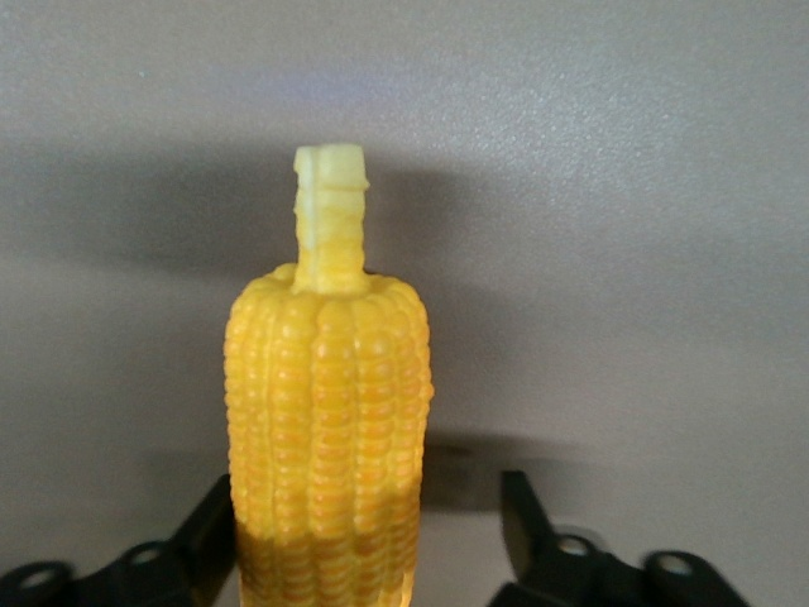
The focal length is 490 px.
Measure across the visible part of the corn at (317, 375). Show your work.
Real size ≈ 4.7 cm
Edges: (225, 375), (431, 375)
Size in pixels = 431 - 225 = 206 px
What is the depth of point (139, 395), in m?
0.152
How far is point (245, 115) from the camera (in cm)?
13.0
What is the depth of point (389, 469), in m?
0.110
